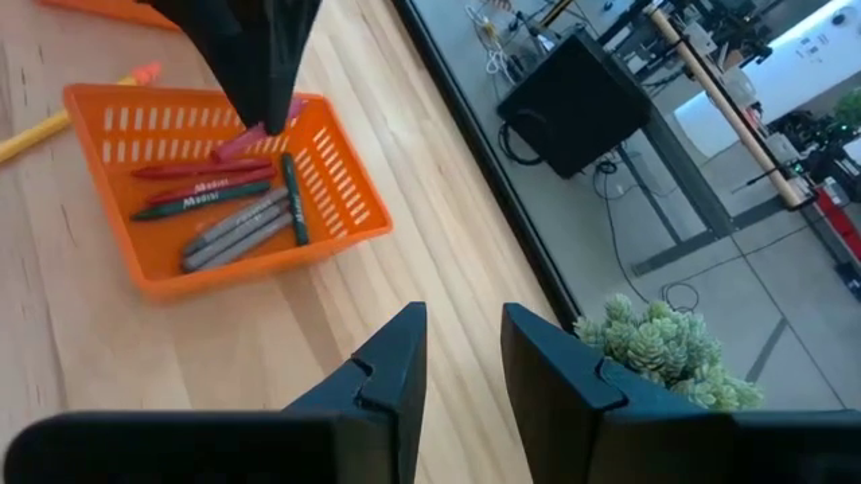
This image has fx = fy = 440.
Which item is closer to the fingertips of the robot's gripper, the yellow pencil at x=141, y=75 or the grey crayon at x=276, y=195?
The grey crayon.
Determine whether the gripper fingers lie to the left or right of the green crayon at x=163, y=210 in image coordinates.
Right.
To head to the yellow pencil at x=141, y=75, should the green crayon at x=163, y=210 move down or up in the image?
Up.
